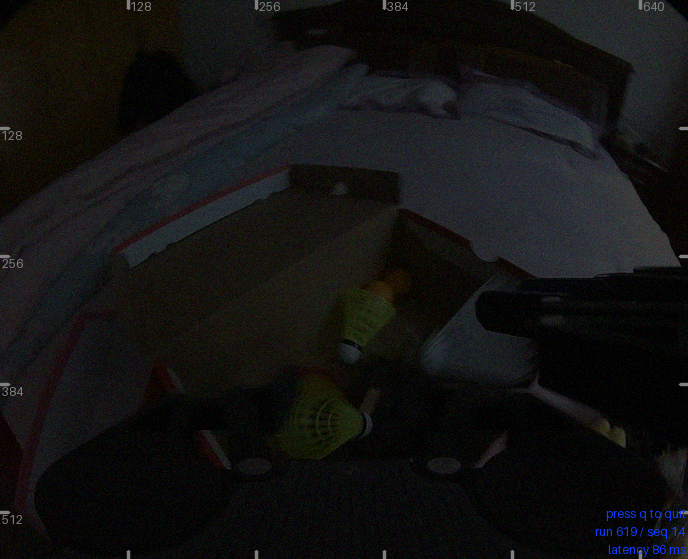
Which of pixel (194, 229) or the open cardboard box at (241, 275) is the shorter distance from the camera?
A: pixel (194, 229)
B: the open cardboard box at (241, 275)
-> B: the open cardboard box at (241, 275)
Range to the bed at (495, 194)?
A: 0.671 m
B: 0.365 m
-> A: 0.671 m
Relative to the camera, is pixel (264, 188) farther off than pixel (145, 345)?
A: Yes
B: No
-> A: Yes
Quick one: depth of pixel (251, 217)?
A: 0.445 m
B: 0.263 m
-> A: 0.445 m
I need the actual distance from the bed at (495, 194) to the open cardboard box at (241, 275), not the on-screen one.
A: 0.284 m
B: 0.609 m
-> B: 0.609 m
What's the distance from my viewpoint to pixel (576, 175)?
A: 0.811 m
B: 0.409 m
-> A: 0.811 m
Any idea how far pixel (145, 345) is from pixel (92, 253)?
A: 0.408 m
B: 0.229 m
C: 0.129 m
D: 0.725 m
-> A: 0.408 m
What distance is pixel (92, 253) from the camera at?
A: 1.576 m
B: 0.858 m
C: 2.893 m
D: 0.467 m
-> D: 0.467 m
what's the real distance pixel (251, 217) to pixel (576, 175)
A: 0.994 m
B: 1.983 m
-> A: 0.994 m
